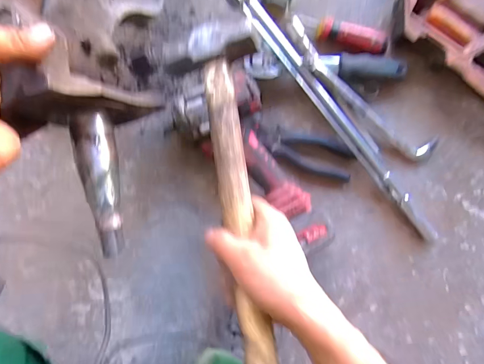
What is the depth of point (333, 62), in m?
0.462
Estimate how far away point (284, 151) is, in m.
0.483
